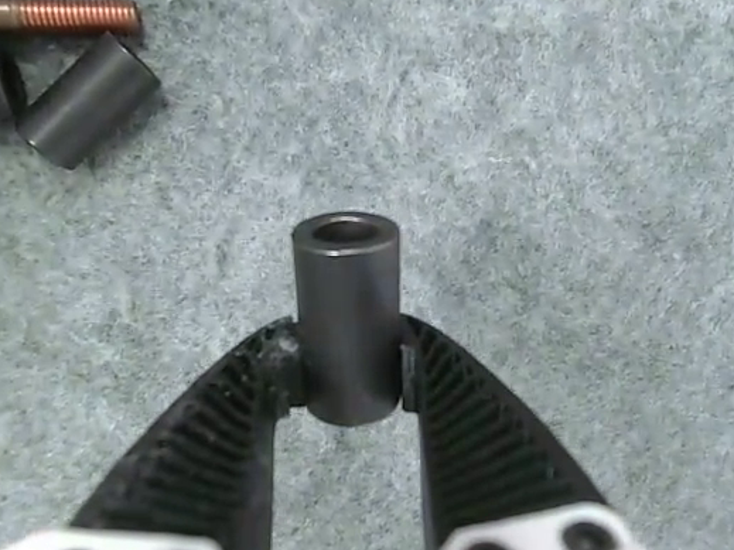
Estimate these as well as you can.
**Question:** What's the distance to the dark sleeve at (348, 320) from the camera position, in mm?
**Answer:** Roughly 111 mm

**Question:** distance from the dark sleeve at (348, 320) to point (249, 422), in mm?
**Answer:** Roughly 24 mm

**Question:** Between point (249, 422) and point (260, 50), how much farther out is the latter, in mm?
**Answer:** Roughly 81 mm

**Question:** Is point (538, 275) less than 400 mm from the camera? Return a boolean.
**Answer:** True

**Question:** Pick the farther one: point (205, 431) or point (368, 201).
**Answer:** Point (368, 201)

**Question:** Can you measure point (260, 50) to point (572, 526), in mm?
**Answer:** Roughly 150 mm

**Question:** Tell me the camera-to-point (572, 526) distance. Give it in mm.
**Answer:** Roughly 77 mm

